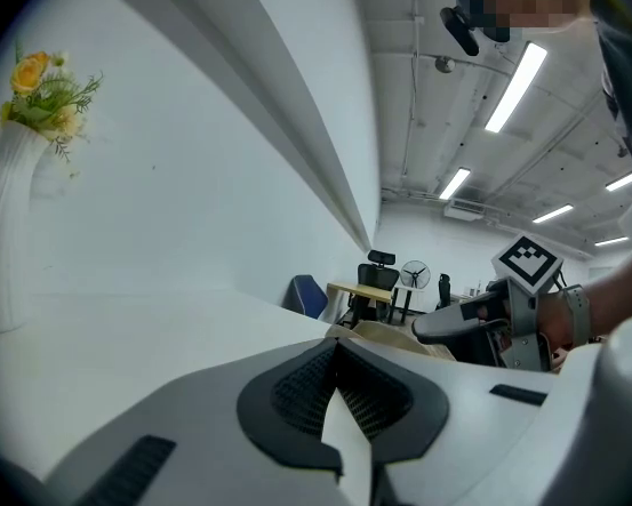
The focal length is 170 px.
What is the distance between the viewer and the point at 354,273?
3.20 metres

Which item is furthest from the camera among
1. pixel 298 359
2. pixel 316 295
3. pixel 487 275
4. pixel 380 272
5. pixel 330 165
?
pixel 487 275

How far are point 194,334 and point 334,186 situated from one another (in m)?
1.25

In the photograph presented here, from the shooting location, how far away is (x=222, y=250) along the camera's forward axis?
53.4 cm

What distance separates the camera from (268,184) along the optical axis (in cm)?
67.0

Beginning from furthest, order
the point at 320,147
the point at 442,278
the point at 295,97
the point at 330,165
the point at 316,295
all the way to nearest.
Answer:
the point at 442,278 > the point at 316,295 > the point at 330,165 > the point at 320,147 > the point at 295,97

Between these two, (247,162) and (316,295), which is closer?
(247,162)

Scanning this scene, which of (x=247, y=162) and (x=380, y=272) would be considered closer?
(x=247, y=162)

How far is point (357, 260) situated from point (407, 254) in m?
2.06

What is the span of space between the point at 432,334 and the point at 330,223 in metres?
1.37

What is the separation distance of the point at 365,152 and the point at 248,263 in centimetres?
150.7

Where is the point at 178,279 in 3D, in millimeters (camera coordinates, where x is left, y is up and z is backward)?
(371, -71, -406)

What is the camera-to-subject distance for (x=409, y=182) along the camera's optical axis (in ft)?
12.23

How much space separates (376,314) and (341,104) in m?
2.18

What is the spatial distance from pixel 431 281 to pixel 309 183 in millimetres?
4542

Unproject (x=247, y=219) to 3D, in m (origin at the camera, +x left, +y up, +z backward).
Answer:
(0.252, 0.120, -0.611)

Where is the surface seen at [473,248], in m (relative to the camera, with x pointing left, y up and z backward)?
(-4.432, 0.115, -3.734)

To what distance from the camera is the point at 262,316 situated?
424 mm

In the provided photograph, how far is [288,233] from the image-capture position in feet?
2.93

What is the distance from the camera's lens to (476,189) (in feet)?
10.37

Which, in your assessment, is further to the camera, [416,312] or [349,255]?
[416,312]

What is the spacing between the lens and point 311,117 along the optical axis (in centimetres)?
60.8

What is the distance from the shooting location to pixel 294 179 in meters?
0.84
